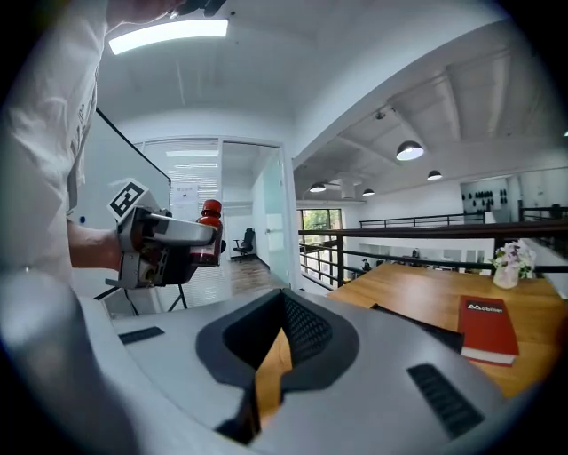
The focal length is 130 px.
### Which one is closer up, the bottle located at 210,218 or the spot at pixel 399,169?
I'd say the bottle located at 210,218.

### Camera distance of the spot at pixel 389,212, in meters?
Looks like 5.675 meters.

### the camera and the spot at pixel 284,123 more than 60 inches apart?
yep

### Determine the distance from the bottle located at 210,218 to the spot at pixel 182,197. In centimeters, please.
I get 168.8 centimeters.

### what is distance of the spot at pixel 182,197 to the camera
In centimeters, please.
Roughly 139.5 centimeters from the viewpoint.

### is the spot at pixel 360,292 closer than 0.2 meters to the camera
nope

